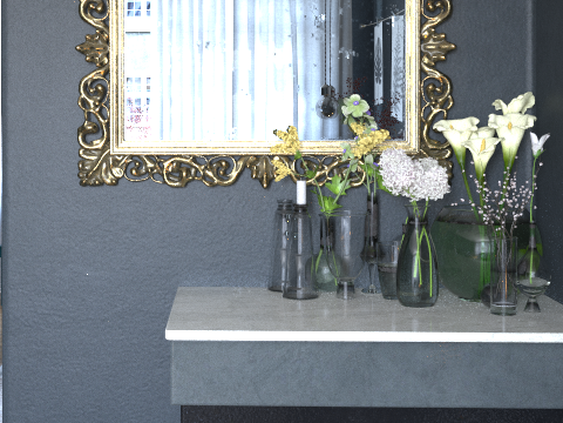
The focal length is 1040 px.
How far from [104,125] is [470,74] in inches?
40.7

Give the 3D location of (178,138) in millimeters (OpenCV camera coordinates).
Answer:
(-288, -205, 2901)

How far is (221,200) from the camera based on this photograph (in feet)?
9.66

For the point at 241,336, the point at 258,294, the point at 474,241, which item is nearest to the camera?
the point at 241,336

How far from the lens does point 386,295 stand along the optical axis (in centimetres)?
279

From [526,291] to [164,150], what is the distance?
1.02 m

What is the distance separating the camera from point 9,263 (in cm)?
293

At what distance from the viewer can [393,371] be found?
7.85 feet

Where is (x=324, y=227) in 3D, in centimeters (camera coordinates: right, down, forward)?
(11, 4, 277)

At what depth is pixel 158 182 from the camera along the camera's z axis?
291 cm

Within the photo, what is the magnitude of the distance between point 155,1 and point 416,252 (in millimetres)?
992

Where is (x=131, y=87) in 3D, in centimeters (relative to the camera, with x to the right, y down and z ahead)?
(-42, -35, 288)

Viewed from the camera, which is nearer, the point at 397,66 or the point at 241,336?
the point at 241,336

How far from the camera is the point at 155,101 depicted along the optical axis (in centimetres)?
289

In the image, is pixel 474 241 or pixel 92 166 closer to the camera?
pixel 474 241

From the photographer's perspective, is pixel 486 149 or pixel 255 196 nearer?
pixel 486 149

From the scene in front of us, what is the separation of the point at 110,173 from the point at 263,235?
46cm

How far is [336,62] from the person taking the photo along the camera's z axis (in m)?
2.91

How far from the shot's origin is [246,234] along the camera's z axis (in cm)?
296

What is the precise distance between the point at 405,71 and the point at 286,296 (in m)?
0.71

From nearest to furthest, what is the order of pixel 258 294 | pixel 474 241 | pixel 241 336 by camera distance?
pixel 241 336
pixel 474 241
pixel 258 294

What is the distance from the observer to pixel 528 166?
298 cm

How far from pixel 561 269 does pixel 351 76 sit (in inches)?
29.5
